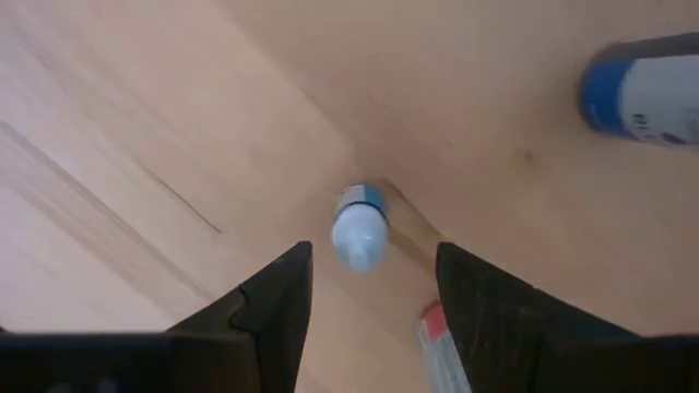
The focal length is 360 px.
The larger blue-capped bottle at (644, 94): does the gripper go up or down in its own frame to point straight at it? up
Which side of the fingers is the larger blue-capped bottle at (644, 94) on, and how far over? right 7.5 cm
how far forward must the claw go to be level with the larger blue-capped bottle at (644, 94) approx. 1.0 cm
